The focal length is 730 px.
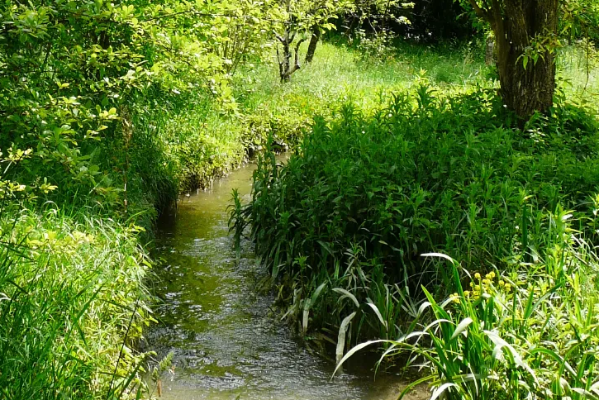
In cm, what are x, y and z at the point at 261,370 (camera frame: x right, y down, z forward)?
(-28, 121, 528)

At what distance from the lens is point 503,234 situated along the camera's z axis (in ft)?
18.3

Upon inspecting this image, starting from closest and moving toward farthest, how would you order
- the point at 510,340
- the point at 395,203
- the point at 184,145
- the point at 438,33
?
1. the point at 510,340
2. the point at 395,203
3. the point at 184,145
4. the point at 438,33

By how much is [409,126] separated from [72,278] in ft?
15.1

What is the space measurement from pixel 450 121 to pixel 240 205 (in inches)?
108

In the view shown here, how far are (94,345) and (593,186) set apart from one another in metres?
4.38

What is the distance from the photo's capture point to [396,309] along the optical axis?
5699 millimetres

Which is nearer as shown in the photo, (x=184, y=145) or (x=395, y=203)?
(x=395, y=203)

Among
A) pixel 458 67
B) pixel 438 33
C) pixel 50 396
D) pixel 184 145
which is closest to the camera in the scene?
pixel 50 396

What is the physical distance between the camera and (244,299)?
6.51m

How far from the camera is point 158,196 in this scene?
8352mm

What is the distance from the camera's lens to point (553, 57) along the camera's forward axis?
8680 millimetres

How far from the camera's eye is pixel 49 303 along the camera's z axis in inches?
159

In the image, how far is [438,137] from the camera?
783 centimetres

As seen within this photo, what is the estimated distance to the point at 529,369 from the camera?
3.85 m

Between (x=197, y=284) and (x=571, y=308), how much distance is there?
3.44 metres

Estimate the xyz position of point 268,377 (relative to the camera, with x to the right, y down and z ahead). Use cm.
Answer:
(-22, 123, 520)

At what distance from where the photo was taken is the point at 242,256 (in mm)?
7513

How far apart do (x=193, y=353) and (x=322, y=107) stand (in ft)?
25.7

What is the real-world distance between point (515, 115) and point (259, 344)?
185 inches

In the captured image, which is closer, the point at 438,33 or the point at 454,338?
the point at 454,338

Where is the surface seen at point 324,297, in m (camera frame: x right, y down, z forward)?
(0.19, 0.77, 5.96)

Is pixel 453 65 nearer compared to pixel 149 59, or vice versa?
pixel 149 59
